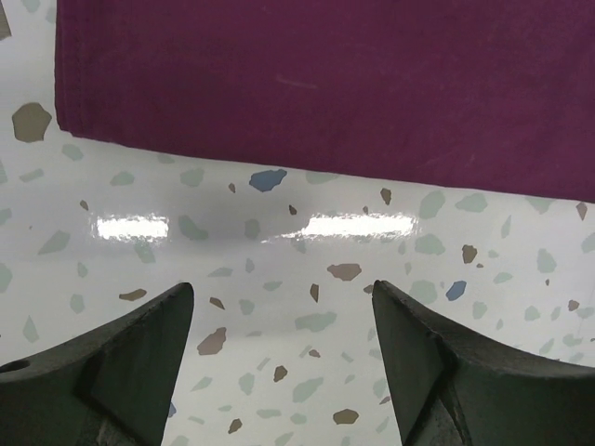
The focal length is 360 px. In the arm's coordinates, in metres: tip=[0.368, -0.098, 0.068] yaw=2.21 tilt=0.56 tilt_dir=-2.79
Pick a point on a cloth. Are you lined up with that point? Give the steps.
Cloth: at (459, 93)
Spot straight below the gripper: (270, 239)
Error right in the image ≈ 0.101 m
Error up in the image ≈ 0.077 m
Image right, in the arm's axes = (cos(yaw), sin(yaw)) = (cos(2.21), sin(2.21)) = (-0.597, 0.803)
Image up, in the arm's axes = (-sin(yaw), cos(yaw)) = (-0.803, -0.597)
Move = error right × image right + error up × image up = 0.101 × (-0.597, 0.803) + 0.077 × (-0.803, -0.597) = (-0.122, 0.035) m
Goal = tip + move = (0.368, -0.098) + (-0.122, 0.035) = (0.246, -0.063) m
Distance to move = √((-0.122)² + 0.035²) = 0.127 m
Lined up (within 0.02 m)? 0.127 ≥ 0.02, so no
